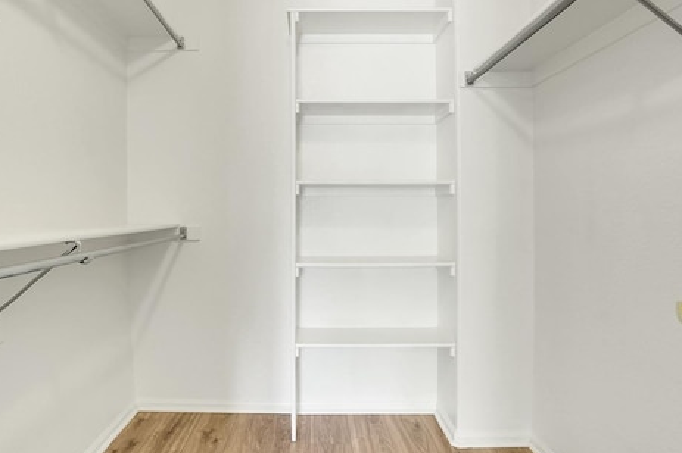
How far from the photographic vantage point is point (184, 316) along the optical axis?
2121 mm

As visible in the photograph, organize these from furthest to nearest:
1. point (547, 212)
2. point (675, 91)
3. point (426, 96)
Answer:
point (426, 96)
point (547, 212)
point (675, 91)

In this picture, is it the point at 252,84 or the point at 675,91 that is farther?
the point at 252,84

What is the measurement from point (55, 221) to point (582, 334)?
1956 mm

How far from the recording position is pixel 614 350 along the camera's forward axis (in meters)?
1.48

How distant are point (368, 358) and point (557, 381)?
0.82 m

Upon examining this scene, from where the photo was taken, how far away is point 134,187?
2091 millimetres

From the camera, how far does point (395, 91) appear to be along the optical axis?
2184 millimetres

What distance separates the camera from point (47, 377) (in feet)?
4.65

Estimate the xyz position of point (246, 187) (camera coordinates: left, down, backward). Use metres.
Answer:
(0.49, -0.20, -2.13)

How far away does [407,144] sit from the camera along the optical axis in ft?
7.19

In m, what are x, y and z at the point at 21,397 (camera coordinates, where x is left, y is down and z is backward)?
(1.03, 0.55, -1.29)

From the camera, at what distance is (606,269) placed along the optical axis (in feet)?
4.96

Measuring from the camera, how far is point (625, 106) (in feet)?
4.67

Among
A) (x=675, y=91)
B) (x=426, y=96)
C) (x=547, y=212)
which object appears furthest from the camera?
(x=426, y=96)

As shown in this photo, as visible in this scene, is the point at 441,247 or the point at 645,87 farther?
the point at 441,247

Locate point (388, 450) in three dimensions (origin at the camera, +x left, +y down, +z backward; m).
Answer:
(-0.19, 0.95, -1.86)

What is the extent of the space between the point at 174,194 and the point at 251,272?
1.84ft

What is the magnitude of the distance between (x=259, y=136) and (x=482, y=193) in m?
1.08

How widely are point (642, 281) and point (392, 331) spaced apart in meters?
1.05

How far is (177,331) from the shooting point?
2.12 meters

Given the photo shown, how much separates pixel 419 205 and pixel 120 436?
1.78 m

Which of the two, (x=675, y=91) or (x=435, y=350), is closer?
(x=675, y=91)
